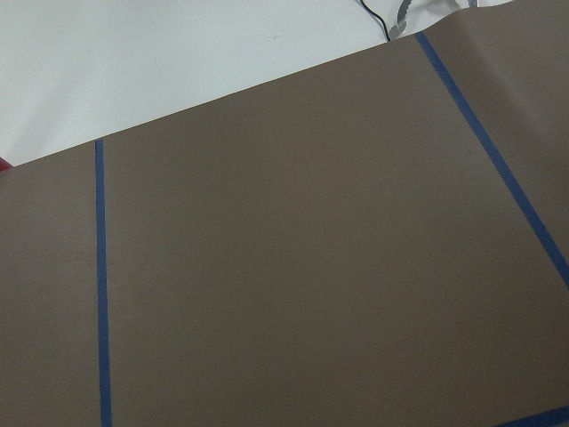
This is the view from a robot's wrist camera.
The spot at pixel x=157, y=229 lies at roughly 43.0 centimetres from the camera.
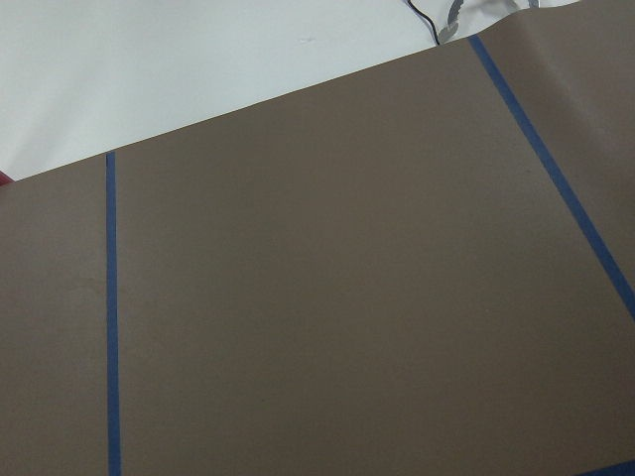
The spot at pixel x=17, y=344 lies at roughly 41.6 centimetres from the camera.
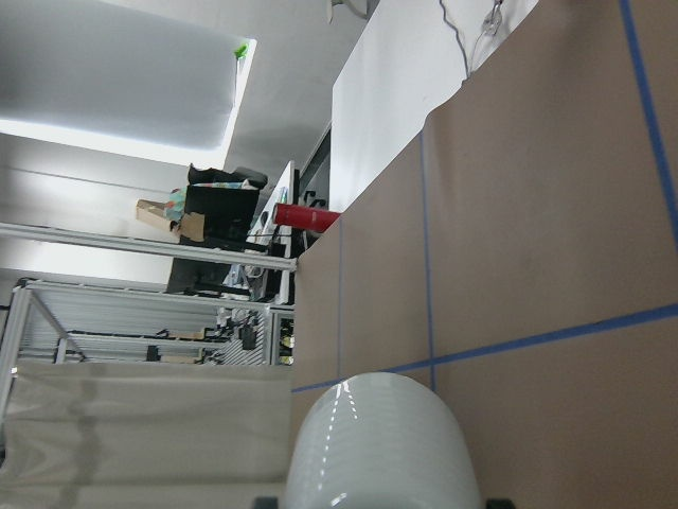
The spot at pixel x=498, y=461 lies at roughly 57.5 centimetres from the camera.
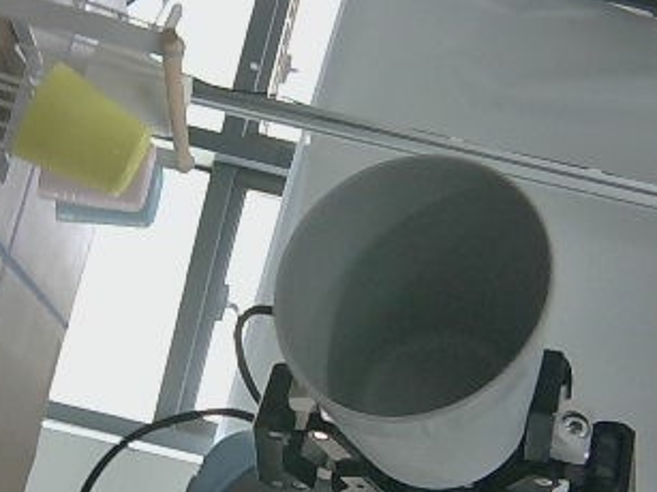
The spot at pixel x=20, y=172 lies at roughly 99.0 centimetres from the camera.
